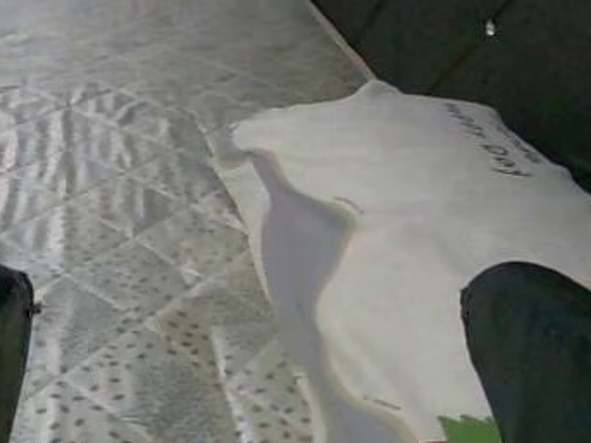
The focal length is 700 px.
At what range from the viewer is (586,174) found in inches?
29.48

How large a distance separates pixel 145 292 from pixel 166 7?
2.834 feet

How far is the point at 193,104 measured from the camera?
1034mm

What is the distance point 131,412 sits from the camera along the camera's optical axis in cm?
55.2

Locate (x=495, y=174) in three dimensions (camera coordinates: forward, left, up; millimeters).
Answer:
(597, -158, 37)

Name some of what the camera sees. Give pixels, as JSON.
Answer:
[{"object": "pillow", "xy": [455, 335]}]

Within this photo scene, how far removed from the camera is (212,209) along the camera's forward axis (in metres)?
0.817

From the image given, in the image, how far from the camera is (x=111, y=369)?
22.99 inches

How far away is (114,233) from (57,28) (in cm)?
63.9

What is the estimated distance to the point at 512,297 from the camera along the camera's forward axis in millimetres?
99

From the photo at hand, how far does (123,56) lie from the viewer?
1.157 metres

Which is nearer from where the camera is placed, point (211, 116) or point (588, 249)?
point (588, 249)

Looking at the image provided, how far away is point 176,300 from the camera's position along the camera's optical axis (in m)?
0.676

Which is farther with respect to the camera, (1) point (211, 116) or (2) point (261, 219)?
(1) point (211, 116)

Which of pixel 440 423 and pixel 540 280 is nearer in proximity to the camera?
pixel 540 280

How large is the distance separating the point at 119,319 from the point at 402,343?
283 mm

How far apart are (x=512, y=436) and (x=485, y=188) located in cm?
49.6

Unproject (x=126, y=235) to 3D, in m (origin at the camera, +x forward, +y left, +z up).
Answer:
(0.748, 0.183, -0.015)
